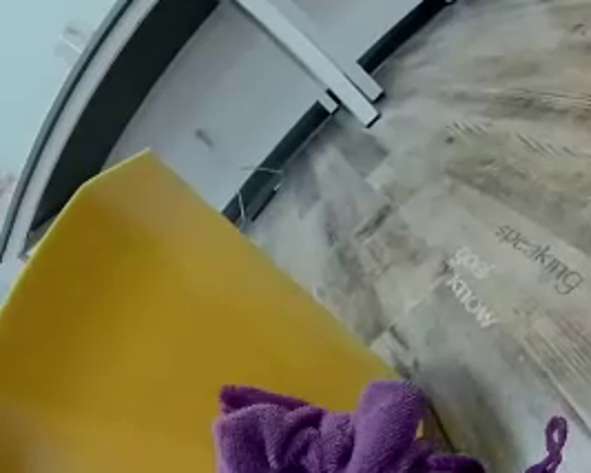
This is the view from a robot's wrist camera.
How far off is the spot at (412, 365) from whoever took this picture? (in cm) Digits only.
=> 29.9
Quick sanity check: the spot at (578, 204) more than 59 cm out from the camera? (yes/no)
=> no
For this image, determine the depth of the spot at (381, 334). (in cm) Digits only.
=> 36.9
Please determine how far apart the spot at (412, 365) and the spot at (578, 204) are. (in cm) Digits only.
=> 23.2
